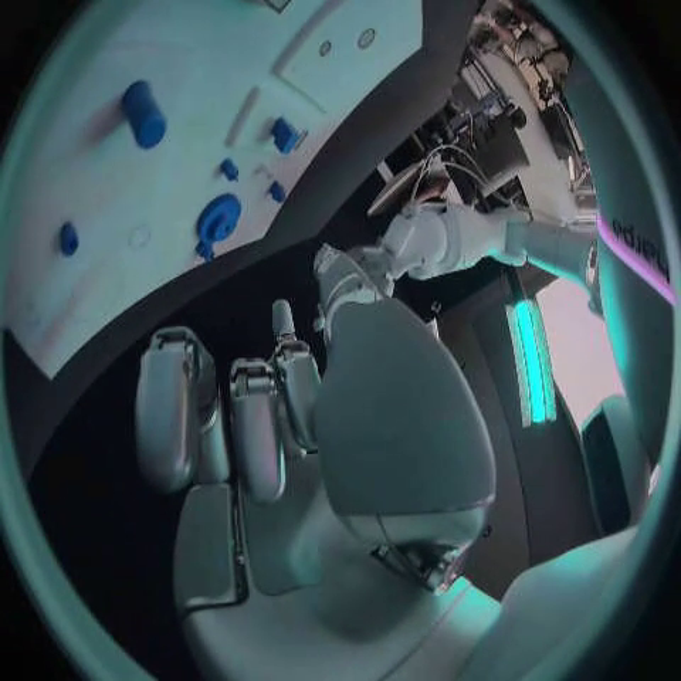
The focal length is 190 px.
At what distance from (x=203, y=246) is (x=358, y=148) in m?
0.34

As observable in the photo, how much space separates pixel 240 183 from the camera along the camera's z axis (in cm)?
18.6

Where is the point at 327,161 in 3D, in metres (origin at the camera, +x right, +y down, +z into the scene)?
(-0.015, -0.264, 0.296)

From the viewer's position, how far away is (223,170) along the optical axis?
14.6 centimetres

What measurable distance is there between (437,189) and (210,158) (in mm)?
1841

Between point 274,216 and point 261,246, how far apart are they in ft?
0.35

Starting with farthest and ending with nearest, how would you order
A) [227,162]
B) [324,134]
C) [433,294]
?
[433,294]
[324,134]
[227,162]

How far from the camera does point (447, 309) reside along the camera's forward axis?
10.214 feet

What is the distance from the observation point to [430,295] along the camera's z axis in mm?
3244

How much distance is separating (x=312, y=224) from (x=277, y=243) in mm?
170

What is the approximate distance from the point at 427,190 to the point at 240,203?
5.792 feet

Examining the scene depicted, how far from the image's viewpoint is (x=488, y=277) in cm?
235.6

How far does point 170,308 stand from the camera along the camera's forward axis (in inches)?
10.26

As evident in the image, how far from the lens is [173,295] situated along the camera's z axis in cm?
24.6

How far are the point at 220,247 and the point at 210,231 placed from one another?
0.263 feet

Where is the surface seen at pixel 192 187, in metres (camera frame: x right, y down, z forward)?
(-0.137, -0.117, 0.131)

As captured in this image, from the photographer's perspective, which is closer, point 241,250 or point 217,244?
point 217,244

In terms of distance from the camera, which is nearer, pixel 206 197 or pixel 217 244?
pixel 206 197

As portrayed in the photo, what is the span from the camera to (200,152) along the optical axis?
109mm

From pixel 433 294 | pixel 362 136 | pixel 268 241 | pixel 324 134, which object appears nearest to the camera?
pixel 324 134

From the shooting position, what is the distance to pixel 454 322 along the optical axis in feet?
9.22

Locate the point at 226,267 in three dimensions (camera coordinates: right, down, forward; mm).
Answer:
(-226, -120, 349)

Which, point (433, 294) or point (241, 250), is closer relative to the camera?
point (241, 250)
